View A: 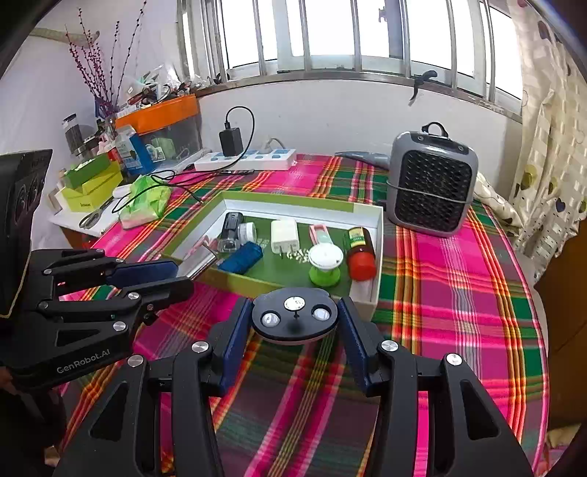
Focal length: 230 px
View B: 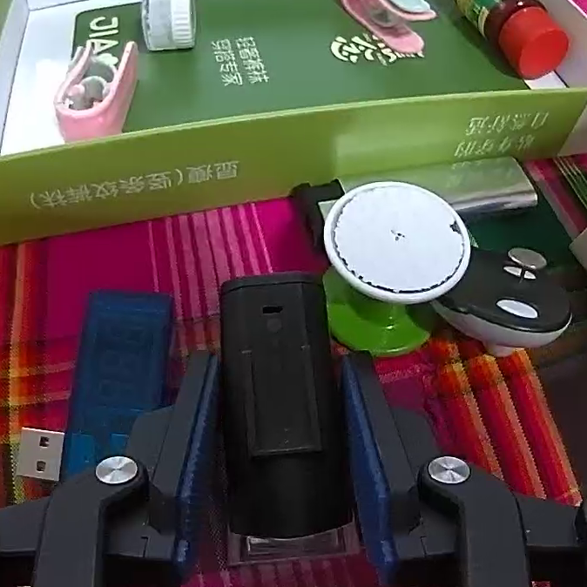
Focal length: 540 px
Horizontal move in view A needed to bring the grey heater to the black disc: left.
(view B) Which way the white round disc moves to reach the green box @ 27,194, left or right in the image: left.
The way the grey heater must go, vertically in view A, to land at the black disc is down.
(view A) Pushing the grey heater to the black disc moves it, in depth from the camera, closer
